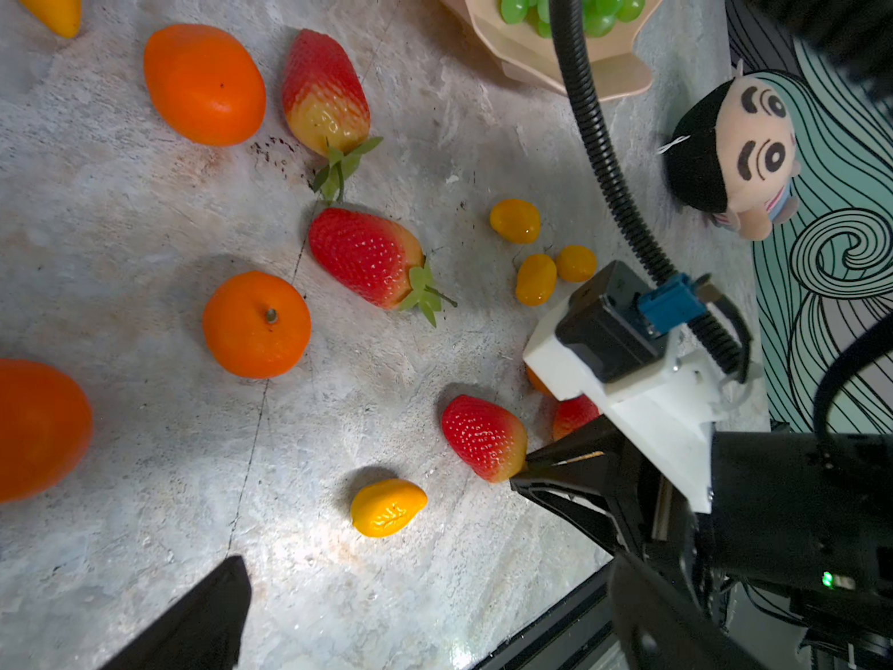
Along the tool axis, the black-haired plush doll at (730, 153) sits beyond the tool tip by 32.5 centimetres.
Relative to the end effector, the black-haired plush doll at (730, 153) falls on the right.
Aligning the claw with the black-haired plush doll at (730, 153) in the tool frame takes 27.3 centimetres right and 8.0 centimetres up.
